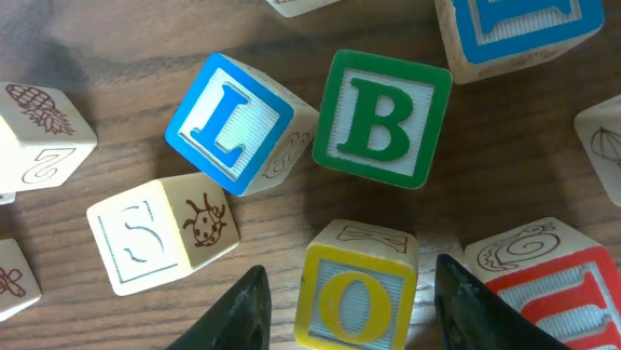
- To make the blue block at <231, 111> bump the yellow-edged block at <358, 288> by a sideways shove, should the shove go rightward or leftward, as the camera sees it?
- rightward
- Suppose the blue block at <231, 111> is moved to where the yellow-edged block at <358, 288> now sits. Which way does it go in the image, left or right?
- right
